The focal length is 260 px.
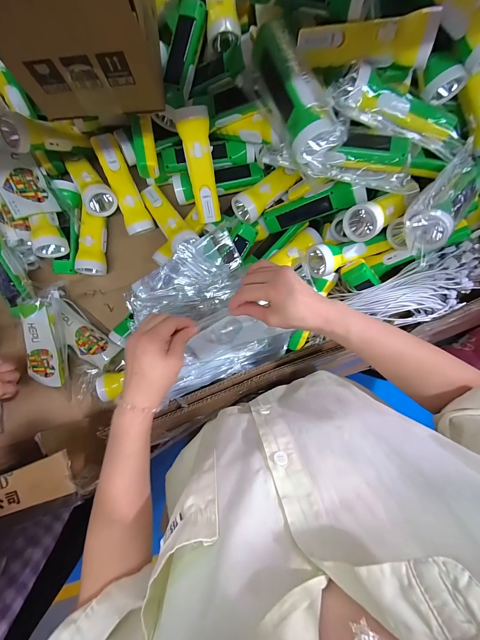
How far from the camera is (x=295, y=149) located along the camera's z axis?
0.34 meters

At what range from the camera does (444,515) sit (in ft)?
0.53

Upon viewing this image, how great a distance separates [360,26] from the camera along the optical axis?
325mm

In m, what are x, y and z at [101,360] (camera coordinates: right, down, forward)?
(-0.261, 0.077, 0.491)

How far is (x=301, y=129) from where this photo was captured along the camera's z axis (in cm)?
32.3

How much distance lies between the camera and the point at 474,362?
1.797ft

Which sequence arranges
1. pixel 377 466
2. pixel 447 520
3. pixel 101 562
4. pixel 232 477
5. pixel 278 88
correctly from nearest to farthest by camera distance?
pixel 447 520 → pixel 377 466 → pixel 232 477 → pixel 101 562 → pixel 278 88

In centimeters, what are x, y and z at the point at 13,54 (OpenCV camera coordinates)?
(-25.7, -30.1, 29.5)

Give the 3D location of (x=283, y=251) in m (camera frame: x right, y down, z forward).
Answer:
(0.078, -0.124, 0.469)

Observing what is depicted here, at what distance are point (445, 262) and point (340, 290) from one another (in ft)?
0.54

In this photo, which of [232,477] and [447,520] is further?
[232,477]

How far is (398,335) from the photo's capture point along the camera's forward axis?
12.48 inches

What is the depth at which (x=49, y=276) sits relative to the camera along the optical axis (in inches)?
19.75

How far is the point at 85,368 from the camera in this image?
0.52 m

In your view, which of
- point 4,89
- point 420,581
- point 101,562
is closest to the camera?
point 420,581

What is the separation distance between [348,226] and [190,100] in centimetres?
32.4

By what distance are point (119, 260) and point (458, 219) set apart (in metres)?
0.59

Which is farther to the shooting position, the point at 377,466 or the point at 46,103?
the point at 46,103

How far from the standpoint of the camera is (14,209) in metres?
0.42

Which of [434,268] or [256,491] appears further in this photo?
[434,268]

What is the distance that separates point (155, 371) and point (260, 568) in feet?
0.63

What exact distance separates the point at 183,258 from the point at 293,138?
23.6 cm

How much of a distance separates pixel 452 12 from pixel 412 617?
0.59 meters
